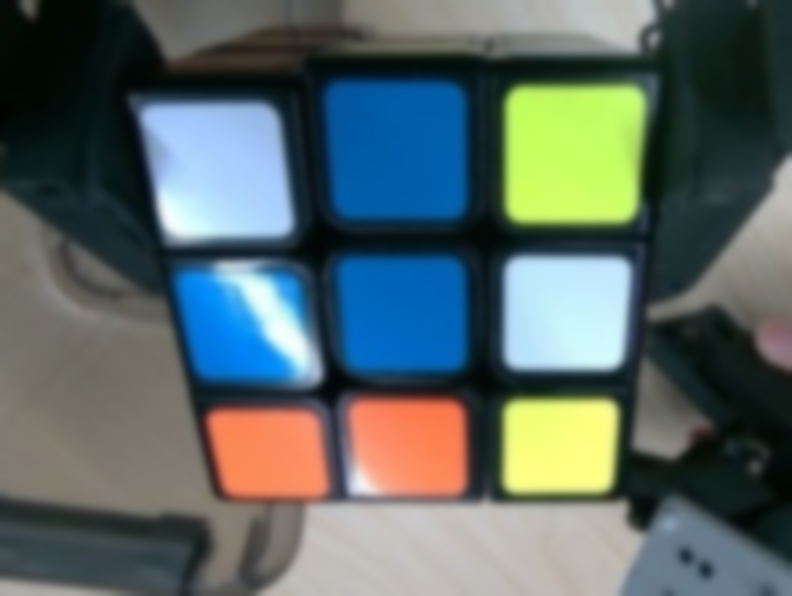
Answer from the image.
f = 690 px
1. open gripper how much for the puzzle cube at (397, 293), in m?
0.055
